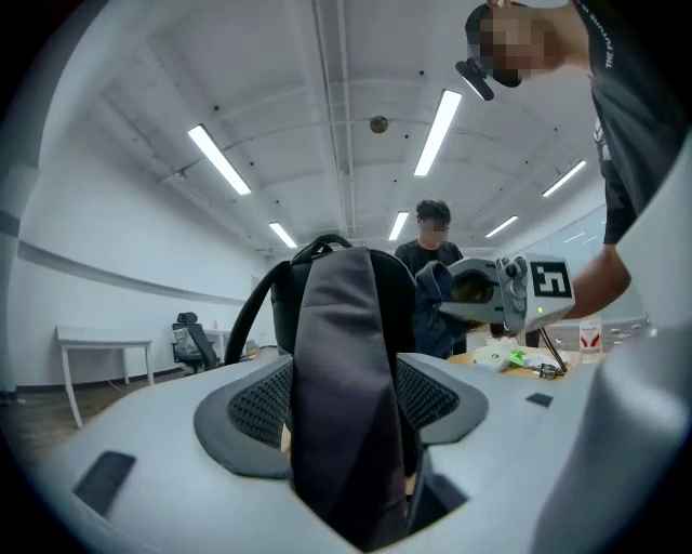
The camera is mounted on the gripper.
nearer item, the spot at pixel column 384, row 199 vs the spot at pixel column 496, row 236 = the spot at pixel column 384, row 199
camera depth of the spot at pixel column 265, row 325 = 15.8 ft
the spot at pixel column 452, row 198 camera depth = 11.9 ft
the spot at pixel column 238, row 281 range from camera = 12.6 ft
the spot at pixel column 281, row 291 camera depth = 0.9 ft
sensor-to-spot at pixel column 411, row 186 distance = 10.8 ft
